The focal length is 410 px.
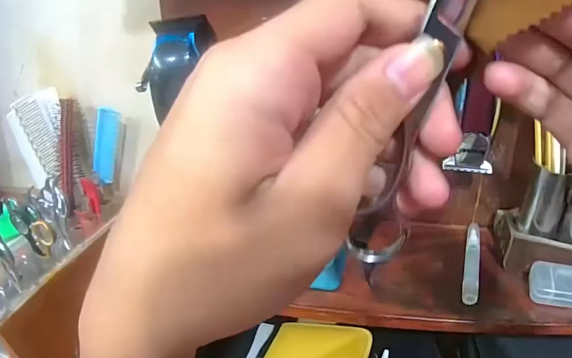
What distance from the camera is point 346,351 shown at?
1.069 feet

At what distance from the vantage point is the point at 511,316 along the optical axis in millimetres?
260

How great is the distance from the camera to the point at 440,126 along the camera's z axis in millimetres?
117

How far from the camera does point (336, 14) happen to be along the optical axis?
0.102 metres

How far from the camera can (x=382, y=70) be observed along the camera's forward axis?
0.108 metres

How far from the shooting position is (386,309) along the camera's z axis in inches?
11.26

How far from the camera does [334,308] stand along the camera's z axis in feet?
0.967

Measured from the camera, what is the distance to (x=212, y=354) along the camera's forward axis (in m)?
0.382
